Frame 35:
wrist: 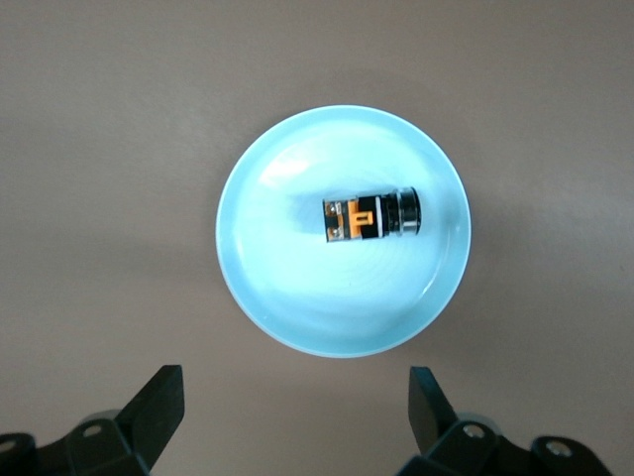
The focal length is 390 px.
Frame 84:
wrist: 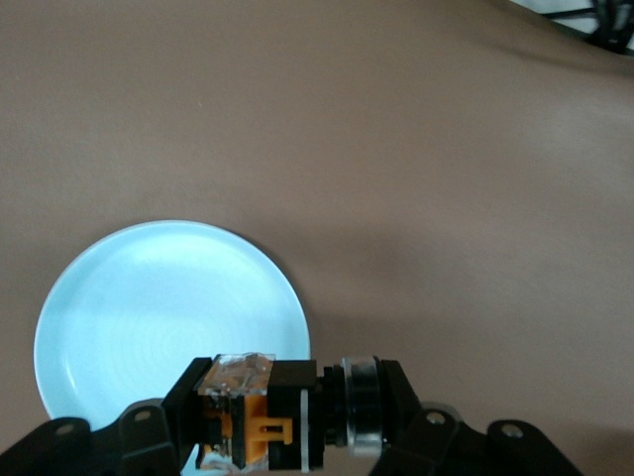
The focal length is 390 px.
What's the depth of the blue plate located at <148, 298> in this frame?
about 0.276 m
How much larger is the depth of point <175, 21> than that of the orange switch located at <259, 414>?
about 0.141 m
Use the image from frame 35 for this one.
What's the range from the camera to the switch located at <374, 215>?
about 0.260 m
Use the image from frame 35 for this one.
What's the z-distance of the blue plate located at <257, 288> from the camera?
about 0.299 m
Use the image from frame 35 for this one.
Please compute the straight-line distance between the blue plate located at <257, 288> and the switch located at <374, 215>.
about 0.107 m
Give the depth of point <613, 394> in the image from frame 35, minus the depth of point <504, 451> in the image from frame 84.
0.218 m
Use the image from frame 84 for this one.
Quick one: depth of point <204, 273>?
about 0.279 m
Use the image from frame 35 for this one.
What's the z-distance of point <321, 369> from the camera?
about 0.317 m
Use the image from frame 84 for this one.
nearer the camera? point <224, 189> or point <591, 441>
point <224, 189>
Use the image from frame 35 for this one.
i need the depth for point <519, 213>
about 0.294 m
